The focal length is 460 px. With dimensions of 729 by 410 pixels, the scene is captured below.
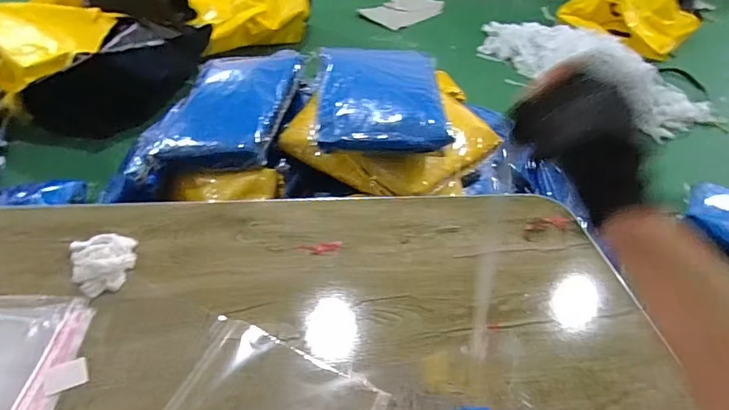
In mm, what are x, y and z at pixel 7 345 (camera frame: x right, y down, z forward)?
(-386, 152, 495)

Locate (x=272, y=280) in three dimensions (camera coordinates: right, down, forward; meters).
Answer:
(-0.121, 0.100, 0.603)

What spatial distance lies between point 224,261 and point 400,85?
455mm

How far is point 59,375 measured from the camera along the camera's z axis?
47.8cm

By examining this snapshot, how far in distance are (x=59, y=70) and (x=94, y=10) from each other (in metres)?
0.32

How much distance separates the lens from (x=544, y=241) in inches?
26.48

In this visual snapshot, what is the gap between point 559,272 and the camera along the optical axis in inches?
24.90

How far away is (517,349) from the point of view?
21.52 inches

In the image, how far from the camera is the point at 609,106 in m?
0.29

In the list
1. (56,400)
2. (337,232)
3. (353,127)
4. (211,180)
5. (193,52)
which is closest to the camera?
(56,400)

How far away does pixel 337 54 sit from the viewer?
0.92 metres

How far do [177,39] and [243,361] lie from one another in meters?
1.42

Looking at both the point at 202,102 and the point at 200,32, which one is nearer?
the point at 202,102

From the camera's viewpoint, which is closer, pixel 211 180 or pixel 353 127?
pixel 353 127

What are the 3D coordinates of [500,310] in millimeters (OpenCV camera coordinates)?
(179, 138, 601)

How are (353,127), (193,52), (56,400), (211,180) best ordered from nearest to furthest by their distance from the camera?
(56,400), (353,127), (211,180), (193,52)

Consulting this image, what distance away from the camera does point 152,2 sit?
192.9 cm

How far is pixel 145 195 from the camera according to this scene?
890 millimetres

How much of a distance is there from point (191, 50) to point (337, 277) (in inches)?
55.45

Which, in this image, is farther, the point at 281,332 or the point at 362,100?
the point at 362,100

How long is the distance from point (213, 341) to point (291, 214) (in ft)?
0.76

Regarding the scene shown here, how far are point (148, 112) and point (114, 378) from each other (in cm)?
136.6

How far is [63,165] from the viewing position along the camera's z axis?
1.64 meters
